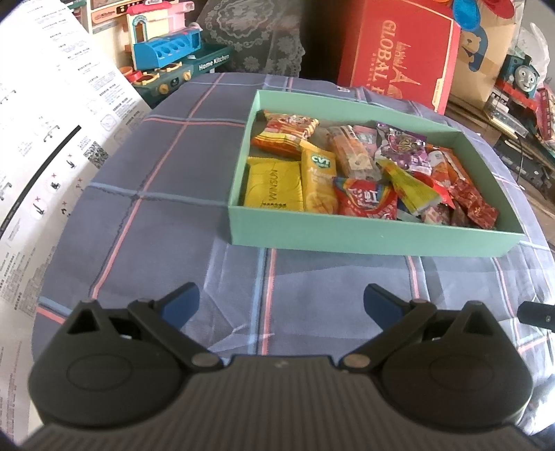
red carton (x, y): (395, 52)
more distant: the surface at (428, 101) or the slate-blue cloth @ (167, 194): The surface at (428, 101)
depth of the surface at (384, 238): 24 cm
